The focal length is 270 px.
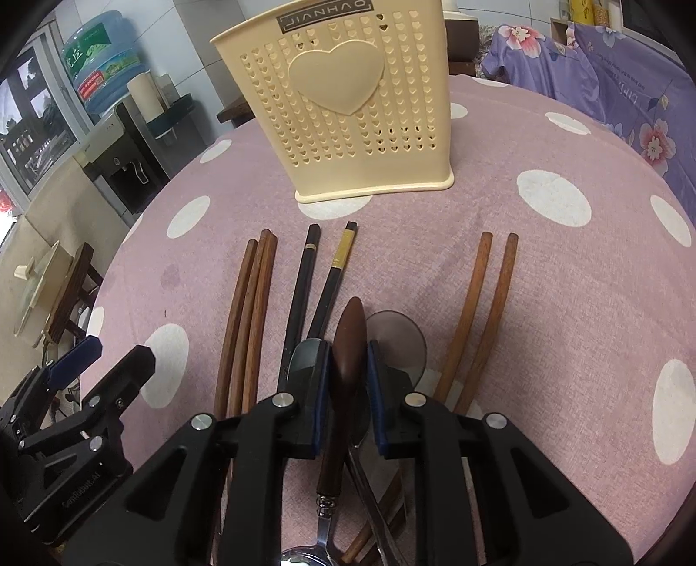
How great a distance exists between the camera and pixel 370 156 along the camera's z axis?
6.90 inches

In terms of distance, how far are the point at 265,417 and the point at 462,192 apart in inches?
7.50

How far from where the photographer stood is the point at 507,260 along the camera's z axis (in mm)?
135

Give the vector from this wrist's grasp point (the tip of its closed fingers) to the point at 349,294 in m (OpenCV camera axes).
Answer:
(0.000, -0.029, 0.026)

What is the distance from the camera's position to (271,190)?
0.25 meters

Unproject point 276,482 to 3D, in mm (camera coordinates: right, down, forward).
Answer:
(-16, 46, 47)

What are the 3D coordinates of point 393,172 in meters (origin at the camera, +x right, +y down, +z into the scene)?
(0.034, -0.081, 0.184)

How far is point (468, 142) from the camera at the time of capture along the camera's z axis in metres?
0.22

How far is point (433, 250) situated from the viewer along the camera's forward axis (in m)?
0.16

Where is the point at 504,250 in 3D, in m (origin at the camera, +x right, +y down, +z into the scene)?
(0.097, -0.019, 0.144)

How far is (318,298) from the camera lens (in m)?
0.16

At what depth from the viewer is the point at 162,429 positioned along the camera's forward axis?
0.13m

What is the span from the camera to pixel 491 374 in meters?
0.11

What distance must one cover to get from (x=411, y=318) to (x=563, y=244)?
119 millimetres

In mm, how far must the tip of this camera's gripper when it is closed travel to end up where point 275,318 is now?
55

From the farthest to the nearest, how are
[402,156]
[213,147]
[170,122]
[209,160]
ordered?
1. [170,122]
2. [213,147]
3. [209,160]
4. [402,156]

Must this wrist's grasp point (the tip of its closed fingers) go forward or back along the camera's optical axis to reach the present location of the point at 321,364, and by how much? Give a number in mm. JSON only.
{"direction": "back", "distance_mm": 32}

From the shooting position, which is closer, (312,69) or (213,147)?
(312,69)

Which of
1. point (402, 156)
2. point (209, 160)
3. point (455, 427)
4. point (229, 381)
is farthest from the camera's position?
point (209, 160)

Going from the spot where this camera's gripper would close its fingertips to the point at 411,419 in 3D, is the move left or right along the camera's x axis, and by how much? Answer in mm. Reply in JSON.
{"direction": "right", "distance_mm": 18}

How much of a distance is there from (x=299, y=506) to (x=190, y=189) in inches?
15.47

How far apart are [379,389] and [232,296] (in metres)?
0.14

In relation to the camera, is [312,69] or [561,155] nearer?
[312,69]

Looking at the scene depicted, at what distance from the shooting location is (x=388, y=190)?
0.20 meters

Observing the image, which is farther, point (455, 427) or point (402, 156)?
point (402, 156)

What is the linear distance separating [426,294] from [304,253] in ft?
0.27

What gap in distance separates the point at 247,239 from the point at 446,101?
0.18m
